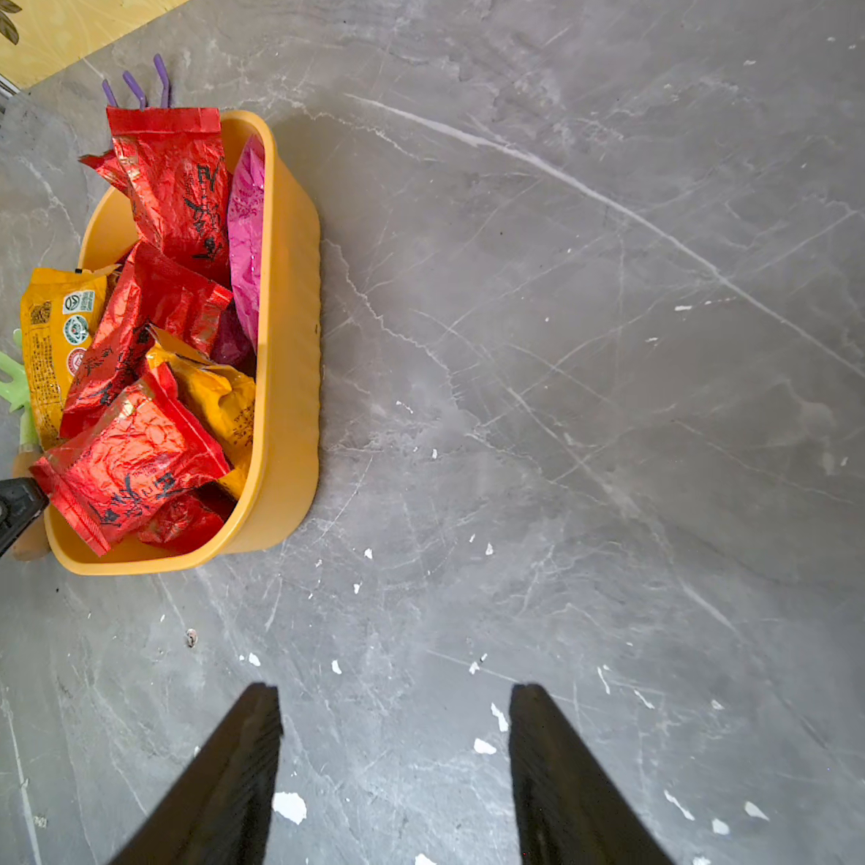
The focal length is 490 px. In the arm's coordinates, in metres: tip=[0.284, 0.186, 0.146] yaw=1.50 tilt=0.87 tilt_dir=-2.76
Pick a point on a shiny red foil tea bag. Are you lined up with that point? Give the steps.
Shiny red foil tea bag: at (162, 293)
Going straight down, the gripper lands at: (532, 644)
Error right in the picture ~ -0.156 m
Error up in the picture ~ 0.154 m
Picture right, in the arm's axes = (cos(yaw), sin(yaw)) = (cos(1.50), sin(1.50)) = (0.071, 0.997)
Picture up, in the arm's axes = (-sin(yaw), cos(yaw)) = (-0.997, 0.071)
Move = error right * picture right + error up * picture up = -0.156 * (0.071, 0.997) + 0.154 * (-0.997, 0.071) = (-0.165, -0.145) m
Target = tip + move = (0.284, 0.186) + (-0.165, -0.145) = (0.119, 0.041) m
Length of the move = sqrt((-0.165)**2 + (-0.145)**2) = 0.220 m
Lined up (within 0.02 m)? 0.220 >= 0.02, so no
